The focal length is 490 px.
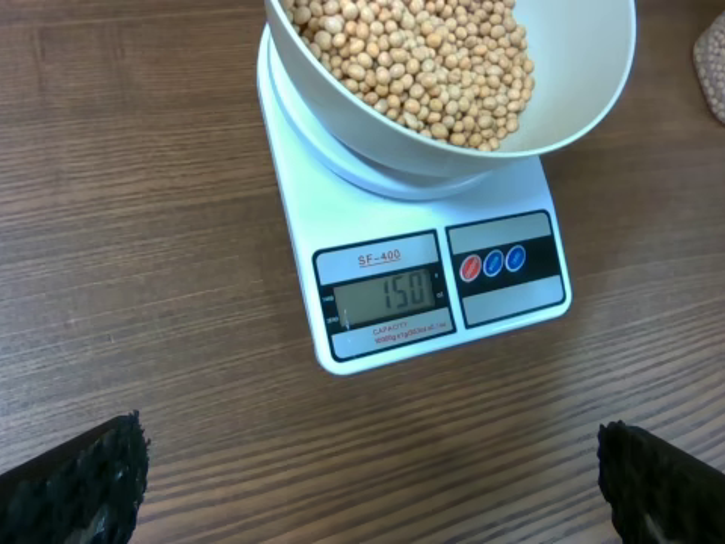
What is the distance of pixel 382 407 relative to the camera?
0.26 m

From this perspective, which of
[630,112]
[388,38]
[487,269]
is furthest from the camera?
[630,112]

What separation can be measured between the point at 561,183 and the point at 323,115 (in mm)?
181

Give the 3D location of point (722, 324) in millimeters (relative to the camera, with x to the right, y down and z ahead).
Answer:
(248, 36, 323)

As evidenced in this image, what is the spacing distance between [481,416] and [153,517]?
0.17 metres

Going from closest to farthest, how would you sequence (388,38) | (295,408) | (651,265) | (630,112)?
(388,38) → (295,408) → (651,265) → (630,112)

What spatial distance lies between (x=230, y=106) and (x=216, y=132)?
17mm

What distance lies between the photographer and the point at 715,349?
317 millimetres

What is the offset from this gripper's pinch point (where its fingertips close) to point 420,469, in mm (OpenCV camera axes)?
(27, 69, 159)

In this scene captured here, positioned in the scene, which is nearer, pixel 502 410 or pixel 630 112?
pixel 502 410

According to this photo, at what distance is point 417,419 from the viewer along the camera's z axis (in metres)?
0.26

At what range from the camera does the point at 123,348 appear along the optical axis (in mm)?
231

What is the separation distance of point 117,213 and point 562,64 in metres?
0.23

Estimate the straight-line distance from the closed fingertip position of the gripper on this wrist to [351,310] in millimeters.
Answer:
148

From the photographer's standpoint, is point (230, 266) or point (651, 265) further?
point (651, 265)

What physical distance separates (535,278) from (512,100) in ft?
0.32

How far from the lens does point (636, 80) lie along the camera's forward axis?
347 millimetres

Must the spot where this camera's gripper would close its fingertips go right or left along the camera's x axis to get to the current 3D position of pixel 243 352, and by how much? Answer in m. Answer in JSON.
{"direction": "left", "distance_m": 0.062}

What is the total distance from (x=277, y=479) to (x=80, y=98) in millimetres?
211

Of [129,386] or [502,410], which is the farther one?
[502,410]

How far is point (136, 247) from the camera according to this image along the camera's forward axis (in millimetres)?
241

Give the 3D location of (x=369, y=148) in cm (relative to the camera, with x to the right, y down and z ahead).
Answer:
(0.3, -5.2, 20.7)

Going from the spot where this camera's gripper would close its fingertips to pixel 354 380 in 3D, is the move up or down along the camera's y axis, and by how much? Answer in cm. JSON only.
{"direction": "down", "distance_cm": 2.2}

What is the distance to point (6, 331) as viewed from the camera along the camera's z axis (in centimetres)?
22.1

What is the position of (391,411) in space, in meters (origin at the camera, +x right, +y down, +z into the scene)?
(0.016, 0.073, 0.256)

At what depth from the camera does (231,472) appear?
0.23 meters

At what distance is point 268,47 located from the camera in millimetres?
249
